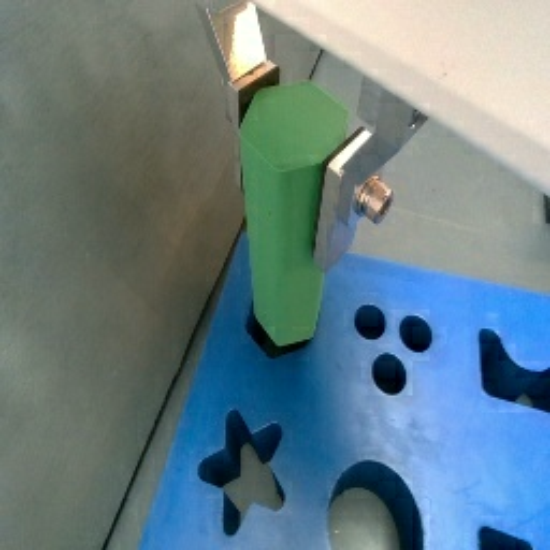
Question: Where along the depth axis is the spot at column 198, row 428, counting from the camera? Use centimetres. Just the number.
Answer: 18.5

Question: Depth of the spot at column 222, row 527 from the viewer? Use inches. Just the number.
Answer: 6.4

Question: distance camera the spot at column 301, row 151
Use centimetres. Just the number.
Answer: 11.6

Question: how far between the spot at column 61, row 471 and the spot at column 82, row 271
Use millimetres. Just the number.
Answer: 91

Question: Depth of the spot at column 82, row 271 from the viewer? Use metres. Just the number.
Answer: 0.218

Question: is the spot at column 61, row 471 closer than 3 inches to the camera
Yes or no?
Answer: no

